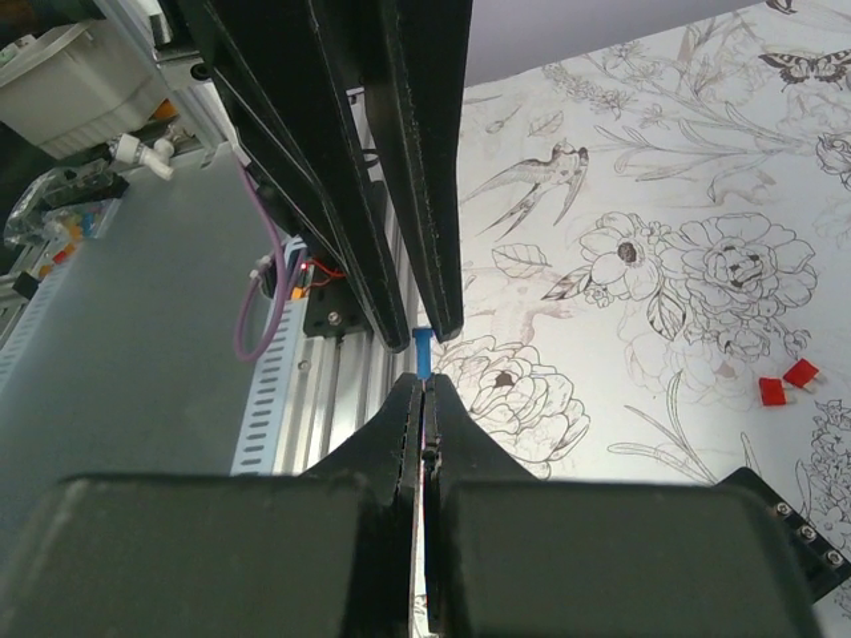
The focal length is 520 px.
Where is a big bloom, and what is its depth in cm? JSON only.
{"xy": [618, 251], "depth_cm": 44.4}
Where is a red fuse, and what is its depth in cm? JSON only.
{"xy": [802, 372], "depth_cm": 33.8}
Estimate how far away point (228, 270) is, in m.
0.59
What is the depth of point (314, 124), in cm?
9.9
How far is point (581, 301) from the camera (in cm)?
42.7
